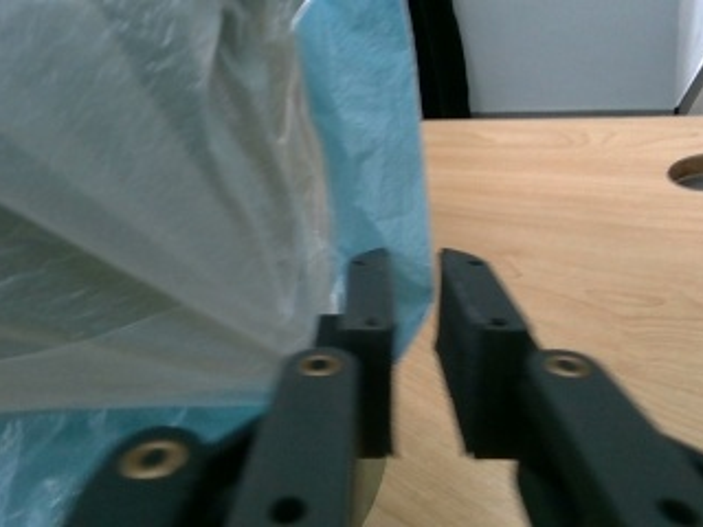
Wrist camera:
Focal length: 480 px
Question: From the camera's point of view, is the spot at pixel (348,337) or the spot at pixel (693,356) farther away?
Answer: The spot at pixel (693,356)

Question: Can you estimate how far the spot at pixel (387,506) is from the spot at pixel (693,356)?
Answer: Approximately 5.7 in

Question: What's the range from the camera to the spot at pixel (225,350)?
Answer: Approximately 5.2 in

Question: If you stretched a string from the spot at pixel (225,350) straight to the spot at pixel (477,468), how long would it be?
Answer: Approximately 4.8 in

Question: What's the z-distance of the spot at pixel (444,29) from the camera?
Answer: Approximately 65.7 in

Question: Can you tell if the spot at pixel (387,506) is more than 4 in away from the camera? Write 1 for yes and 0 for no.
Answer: 1

